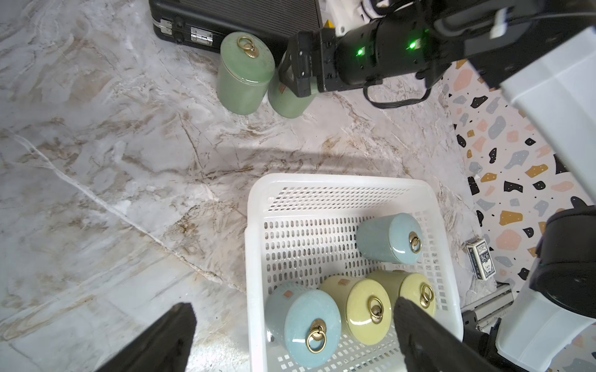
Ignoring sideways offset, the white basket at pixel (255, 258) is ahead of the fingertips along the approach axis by 0.11 meters.
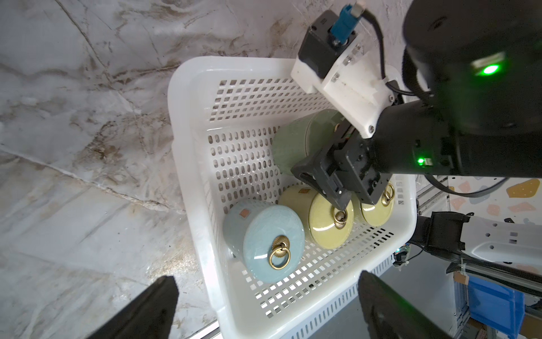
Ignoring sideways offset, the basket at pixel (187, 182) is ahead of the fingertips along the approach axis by 0.07 meters.
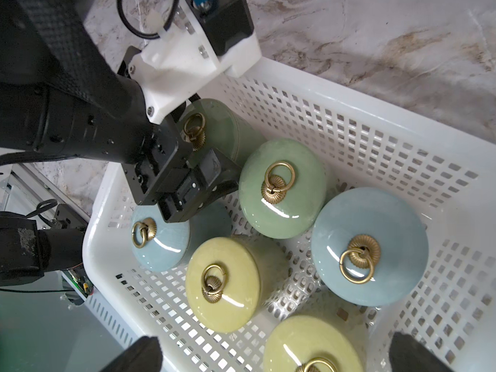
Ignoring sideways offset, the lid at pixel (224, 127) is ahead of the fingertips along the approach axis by 0.17 meters.
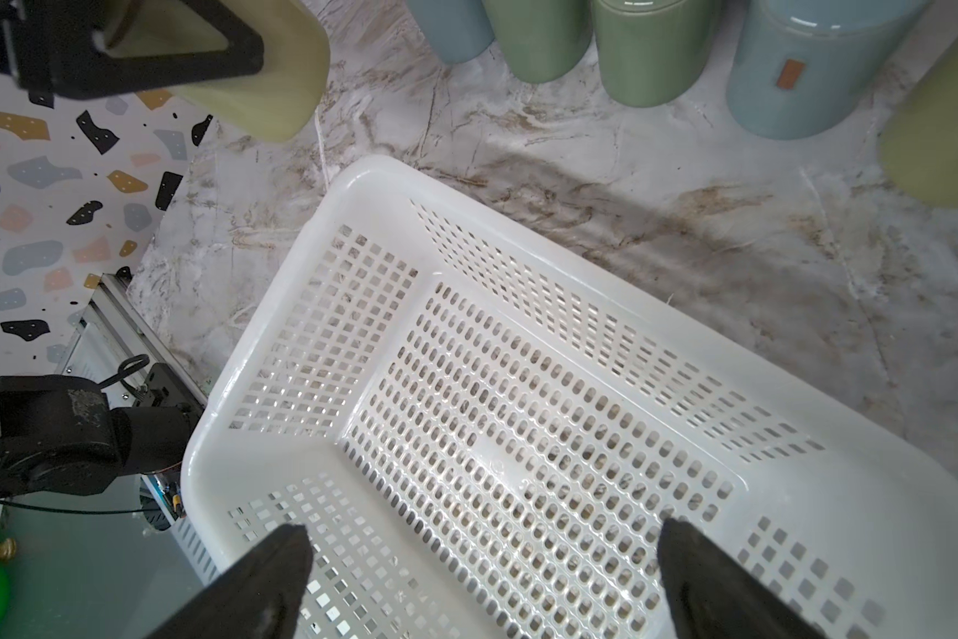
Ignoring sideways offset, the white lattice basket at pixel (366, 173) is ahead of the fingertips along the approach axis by 0.20 meters.
